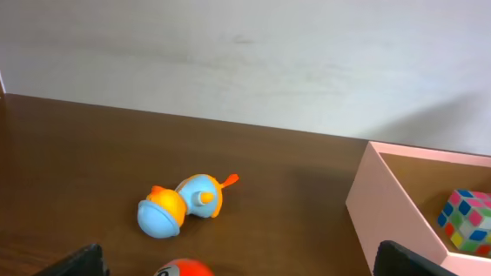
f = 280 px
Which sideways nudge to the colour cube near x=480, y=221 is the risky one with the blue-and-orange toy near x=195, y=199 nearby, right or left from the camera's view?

Left

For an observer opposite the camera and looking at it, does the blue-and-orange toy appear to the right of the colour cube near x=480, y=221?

Yes

